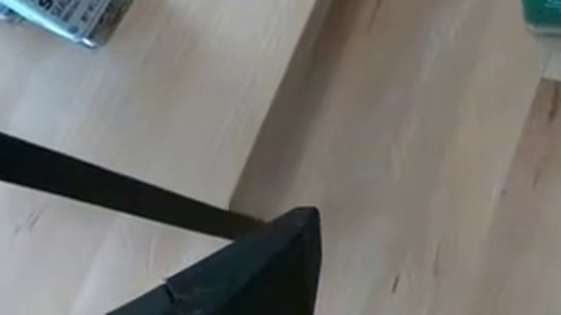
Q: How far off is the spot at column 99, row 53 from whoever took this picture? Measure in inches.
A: About 12.1 in from the camera.
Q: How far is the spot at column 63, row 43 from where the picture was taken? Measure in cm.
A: 31.9 cm or so.
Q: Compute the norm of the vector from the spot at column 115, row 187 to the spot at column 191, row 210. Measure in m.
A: The distance is about 0.040 m.
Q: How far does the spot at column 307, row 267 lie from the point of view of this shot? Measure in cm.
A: It's 9.9 cm away.
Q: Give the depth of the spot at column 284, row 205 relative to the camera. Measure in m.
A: Close to 0.296 m.
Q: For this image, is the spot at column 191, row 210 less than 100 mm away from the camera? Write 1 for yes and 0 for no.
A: 0
